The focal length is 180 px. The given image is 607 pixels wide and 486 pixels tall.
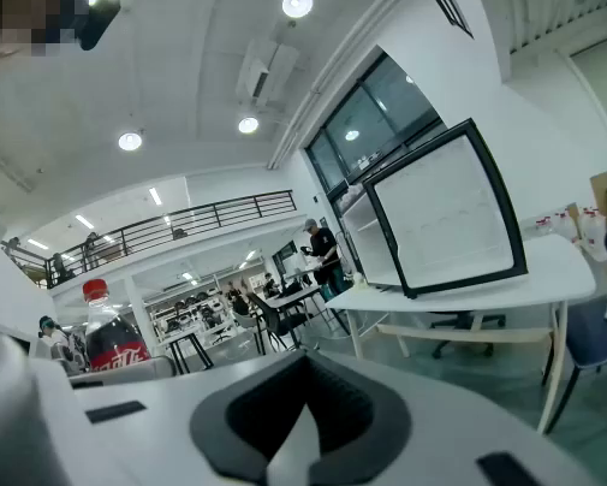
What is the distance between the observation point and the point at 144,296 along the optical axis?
400.0 cm

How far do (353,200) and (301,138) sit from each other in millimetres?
5163

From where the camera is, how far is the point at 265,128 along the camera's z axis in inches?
200.93

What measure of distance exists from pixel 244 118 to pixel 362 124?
2.944m

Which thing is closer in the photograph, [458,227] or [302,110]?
[458,227]

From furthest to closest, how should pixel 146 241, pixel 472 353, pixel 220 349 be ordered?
pixel 146 241 → pixel 220 349 → pixel 472 353

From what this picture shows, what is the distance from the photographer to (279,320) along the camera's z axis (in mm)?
1949

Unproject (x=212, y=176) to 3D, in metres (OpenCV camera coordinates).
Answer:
(-2.906, -2.170, 5.412)

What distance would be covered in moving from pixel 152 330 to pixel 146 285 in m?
1.419

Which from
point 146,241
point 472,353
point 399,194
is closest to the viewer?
point 399,194

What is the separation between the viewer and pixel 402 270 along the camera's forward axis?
0.616m

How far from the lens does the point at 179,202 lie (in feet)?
15.744

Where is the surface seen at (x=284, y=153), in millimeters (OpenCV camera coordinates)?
(-647, -2985, 5803)

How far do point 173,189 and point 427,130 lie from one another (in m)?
6.538

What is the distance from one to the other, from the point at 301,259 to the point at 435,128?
507.0 cm

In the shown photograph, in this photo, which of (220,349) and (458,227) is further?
(220,349)

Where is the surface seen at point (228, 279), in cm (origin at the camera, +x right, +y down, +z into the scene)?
(-230.7, 109.8, 531.3)

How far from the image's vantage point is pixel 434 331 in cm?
77.3

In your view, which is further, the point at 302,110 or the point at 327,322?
the point at 302,110

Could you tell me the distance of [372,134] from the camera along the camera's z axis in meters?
3.797

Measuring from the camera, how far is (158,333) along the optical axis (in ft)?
11.444

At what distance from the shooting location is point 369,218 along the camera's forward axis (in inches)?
40.94

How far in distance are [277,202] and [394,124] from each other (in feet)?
13.146
